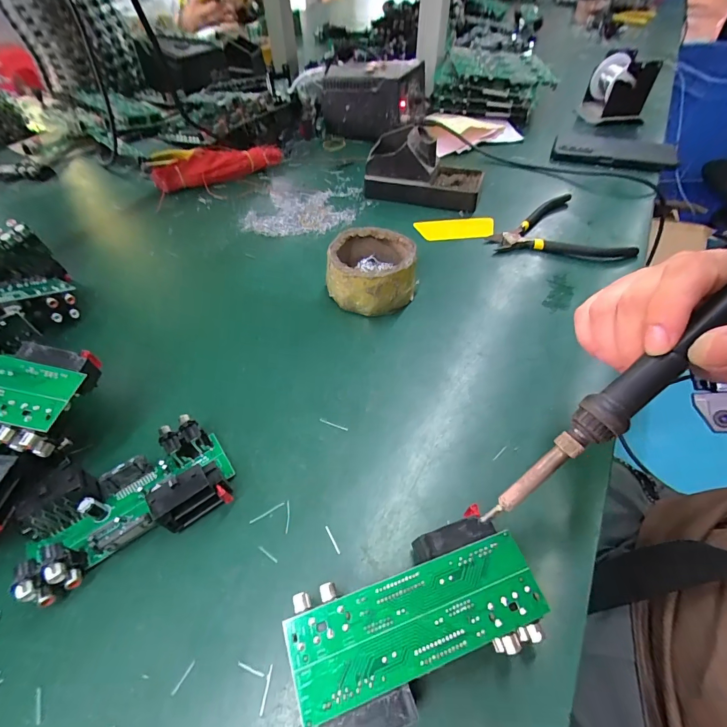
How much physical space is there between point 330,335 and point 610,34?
1234 mm

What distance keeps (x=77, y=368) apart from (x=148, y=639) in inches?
6.47

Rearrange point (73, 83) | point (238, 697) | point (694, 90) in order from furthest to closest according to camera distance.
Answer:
point (694, 90) → point (73, 83) → point (238, 697)

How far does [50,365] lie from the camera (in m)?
0.235

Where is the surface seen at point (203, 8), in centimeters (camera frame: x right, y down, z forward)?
(-43.8, -96.9, 101.5)

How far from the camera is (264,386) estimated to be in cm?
31.4

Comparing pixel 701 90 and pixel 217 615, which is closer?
pixel 217 615

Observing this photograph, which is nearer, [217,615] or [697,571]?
[217,615]

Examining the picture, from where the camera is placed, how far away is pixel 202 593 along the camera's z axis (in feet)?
0.696

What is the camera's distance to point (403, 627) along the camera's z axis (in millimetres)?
176

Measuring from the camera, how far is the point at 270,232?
455mm

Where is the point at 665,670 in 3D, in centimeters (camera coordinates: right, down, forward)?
(21.5, 21.8, 26.4)

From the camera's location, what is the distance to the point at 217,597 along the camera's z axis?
21.1cm

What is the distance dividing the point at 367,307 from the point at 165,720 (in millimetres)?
300

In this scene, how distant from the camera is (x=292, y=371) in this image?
321mm

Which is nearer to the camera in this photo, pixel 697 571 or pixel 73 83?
pixel 697 571

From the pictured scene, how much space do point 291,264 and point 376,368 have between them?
0.176 meters

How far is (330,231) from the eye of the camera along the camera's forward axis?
45.9cm

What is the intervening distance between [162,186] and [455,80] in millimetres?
509

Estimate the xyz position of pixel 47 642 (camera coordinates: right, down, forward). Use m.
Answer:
(-0.172, 0.152, 0.202)

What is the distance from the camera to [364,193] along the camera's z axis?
505 mm

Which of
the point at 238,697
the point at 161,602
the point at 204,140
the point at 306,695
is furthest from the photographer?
the point at 204,140

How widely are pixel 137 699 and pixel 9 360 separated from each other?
0.207 metres
